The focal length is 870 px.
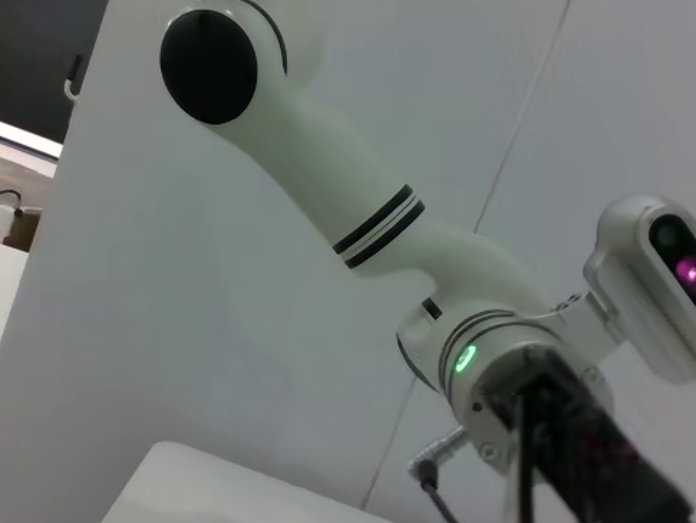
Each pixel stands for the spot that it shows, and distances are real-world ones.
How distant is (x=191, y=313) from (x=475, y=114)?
1.050 feet

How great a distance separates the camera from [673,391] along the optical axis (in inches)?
32.66

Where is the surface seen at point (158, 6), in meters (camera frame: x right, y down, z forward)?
(-0.167, -0.224, 0.770)

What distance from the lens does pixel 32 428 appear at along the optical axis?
2.723 ft

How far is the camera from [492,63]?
2.568ft

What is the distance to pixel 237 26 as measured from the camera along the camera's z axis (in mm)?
465

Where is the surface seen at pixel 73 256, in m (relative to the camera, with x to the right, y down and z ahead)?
(-0.256, -0.005, 0.805)

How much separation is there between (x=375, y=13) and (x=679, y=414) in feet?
1.529

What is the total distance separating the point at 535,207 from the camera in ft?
2.638

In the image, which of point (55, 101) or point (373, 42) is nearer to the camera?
point (373, 42)

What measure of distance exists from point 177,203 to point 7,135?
4680 mm

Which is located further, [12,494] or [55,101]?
[55,101]

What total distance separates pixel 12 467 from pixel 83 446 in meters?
0.074

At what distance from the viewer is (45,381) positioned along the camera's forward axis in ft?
2.700

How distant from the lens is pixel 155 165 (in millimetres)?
793

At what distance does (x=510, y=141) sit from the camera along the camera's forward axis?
2.603 feet

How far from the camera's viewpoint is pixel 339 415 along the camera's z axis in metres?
0.836

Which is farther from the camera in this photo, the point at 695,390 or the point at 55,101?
the point at 55,101

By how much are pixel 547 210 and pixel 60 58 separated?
15.441 feet

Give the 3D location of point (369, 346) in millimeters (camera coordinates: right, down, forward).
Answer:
(21, 81, 825)

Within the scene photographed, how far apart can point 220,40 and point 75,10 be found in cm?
490.2
